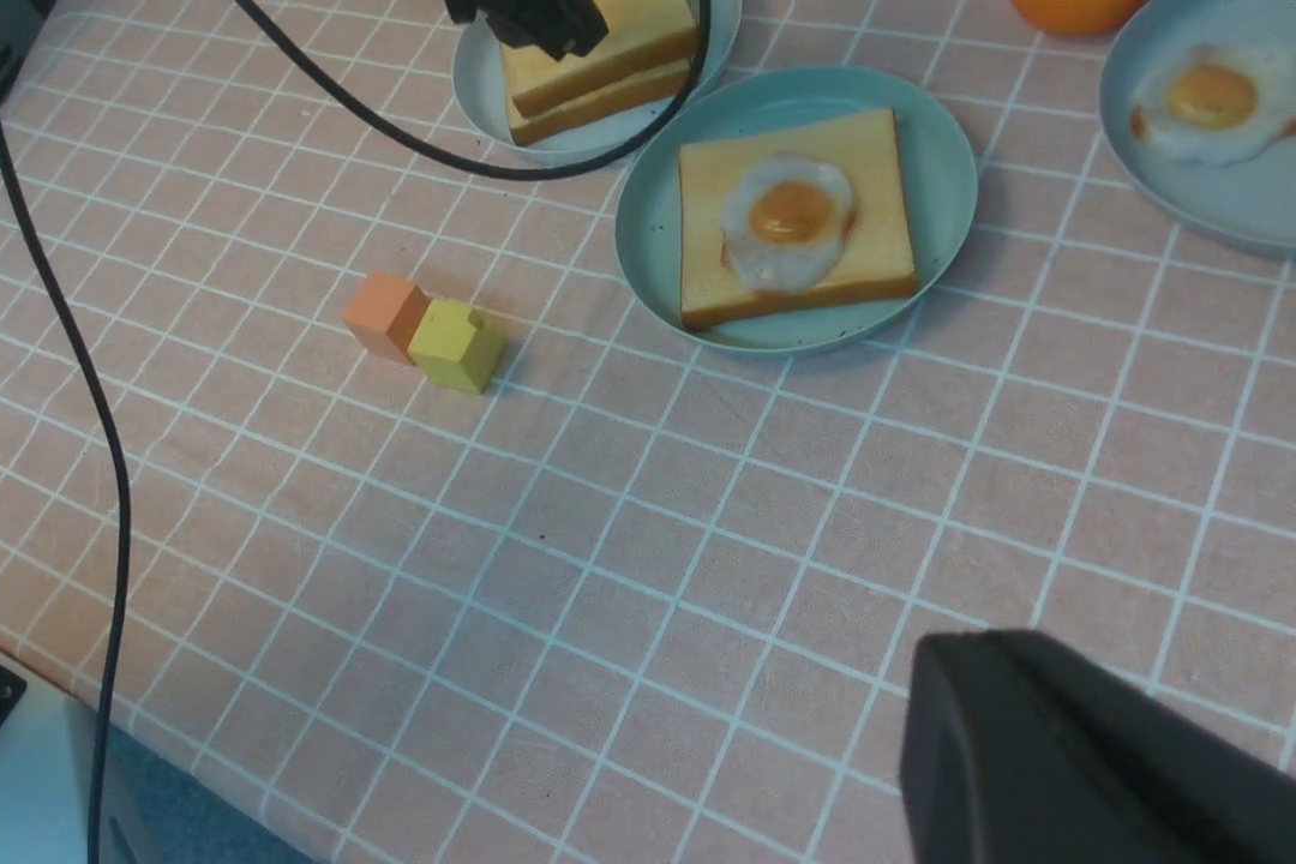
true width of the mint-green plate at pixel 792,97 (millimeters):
190
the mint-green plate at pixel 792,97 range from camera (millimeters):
639
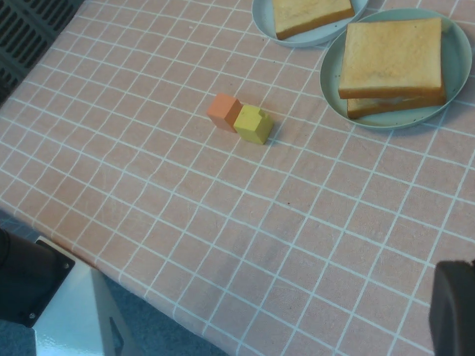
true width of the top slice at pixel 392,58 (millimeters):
115
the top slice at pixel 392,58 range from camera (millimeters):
547
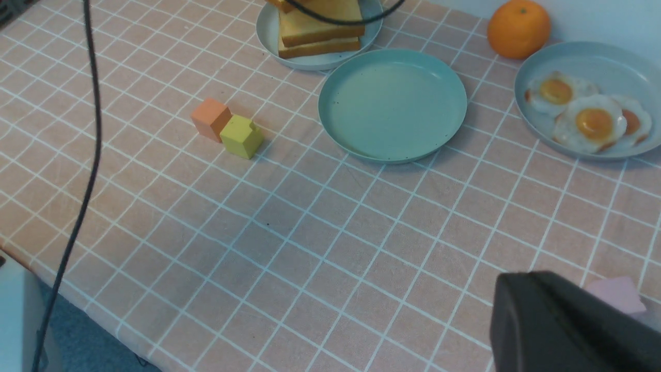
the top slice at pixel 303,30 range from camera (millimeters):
658
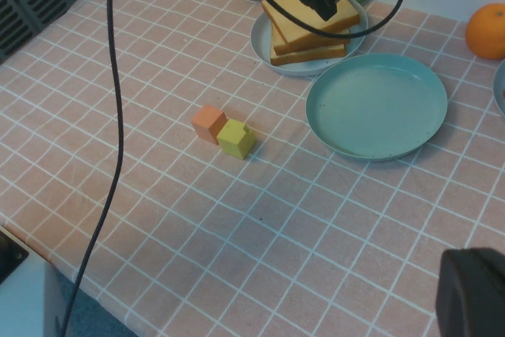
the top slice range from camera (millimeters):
665
